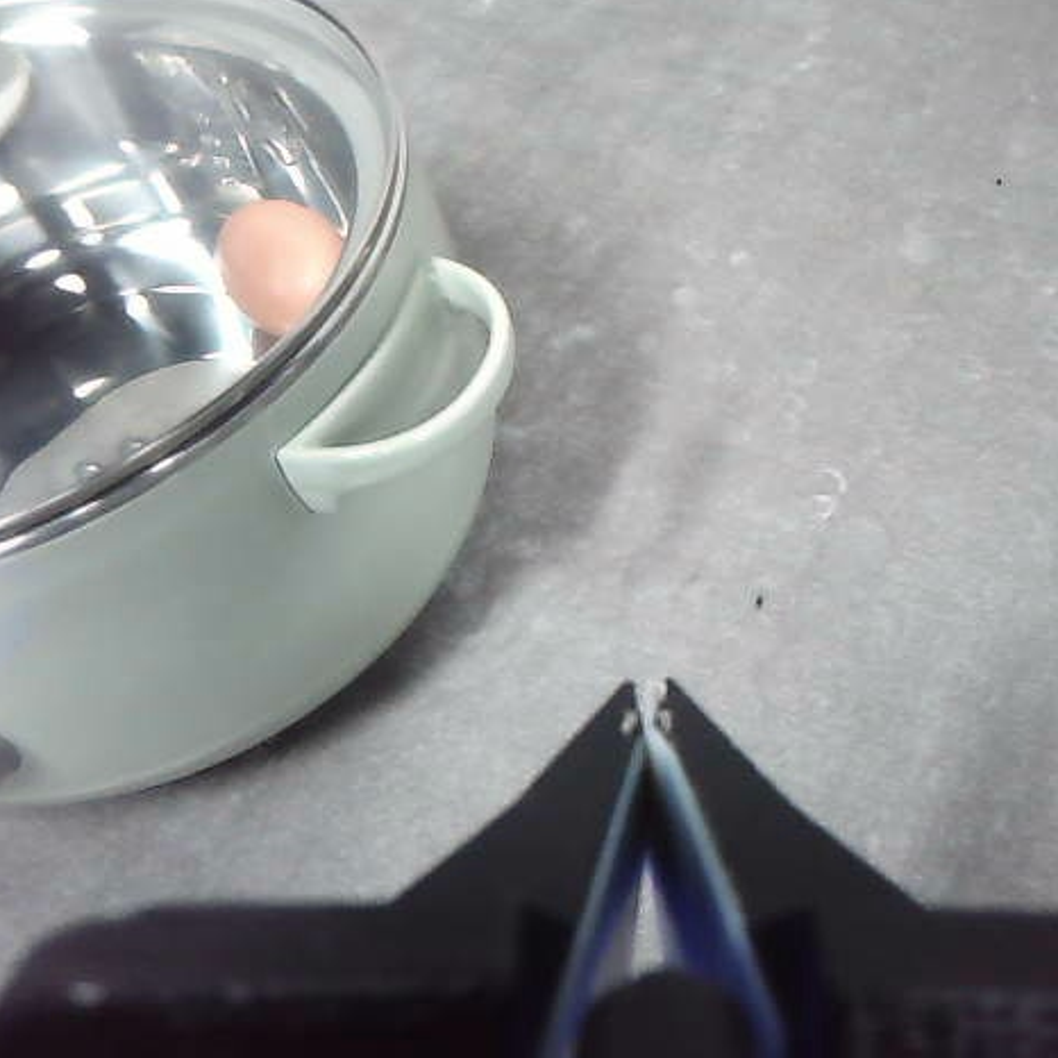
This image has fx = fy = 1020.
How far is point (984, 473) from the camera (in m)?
0.365
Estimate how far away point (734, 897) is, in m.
0.080
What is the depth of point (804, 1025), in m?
0.061
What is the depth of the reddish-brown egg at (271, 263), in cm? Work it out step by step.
Real size ~ 4.2 cm
Edge pixels: (234, 301), (321, 214)
Size in the image = sqrt((321 - 234)**2 + (301 - 214)**2) = 123 px
Depth = focal length * real size / size in the image = 1020 * 4.2 / 123 = 34.8 cm
